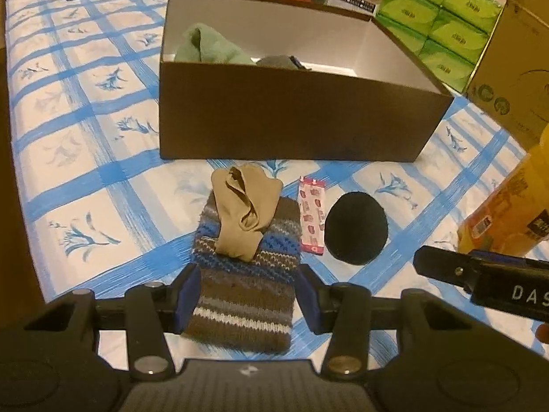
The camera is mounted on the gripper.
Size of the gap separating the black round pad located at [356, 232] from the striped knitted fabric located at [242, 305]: 0.034 m
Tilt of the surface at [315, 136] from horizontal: 90°
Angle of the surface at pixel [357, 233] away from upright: 82°
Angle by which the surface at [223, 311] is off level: 4°
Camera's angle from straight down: 39°
